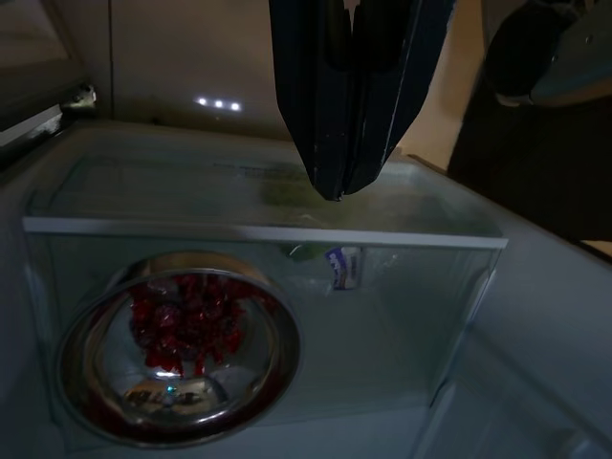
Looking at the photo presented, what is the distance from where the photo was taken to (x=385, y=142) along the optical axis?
0.276 ft

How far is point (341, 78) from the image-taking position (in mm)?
70

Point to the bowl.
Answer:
[177, 344]

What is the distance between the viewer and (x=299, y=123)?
0.266 feet

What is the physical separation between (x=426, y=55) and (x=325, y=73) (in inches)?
0.72

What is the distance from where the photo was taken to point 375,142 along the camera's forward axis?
83 mm

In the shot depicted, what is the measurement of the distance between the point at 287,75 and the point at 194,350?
1.147 feet

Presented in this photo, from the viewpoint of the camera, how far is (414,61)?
2.72 inches

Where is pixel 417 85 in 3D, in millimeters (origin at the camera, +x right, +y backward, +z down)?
(21, -74, -27)

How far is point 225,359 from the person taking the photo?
38.9 cm

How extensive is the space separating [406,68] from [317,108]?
0.02 m

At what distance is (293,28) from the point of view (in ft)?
0.22

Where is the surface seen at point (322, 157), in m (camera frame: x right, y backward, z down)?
(0.004, -0.086, -0.015)

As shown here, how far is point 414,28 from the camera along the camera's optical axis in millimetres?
66
